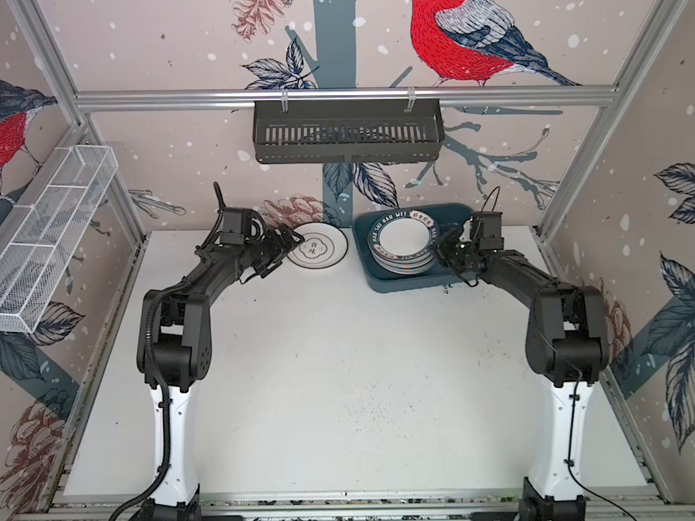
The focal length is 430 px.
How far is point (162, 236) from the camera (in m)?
1.242
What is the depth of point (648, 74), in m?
0.882
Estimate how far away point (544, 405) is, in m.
0.641
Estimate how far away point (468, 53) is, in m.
0.902
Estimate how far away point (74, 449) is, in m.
0.867
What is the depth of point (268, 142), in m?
0.942
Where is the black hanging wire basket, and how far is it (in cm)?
(320, 132), 107.5 cm
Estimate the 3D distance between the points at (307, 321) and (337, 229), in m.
0.308
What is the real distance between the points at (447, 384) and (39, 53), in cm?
108.3
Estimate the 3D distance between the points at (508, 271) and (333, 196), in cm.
56.8
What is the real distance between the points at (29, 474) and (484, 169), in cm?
122.5
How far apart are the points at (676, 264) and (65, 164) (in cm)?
120.6
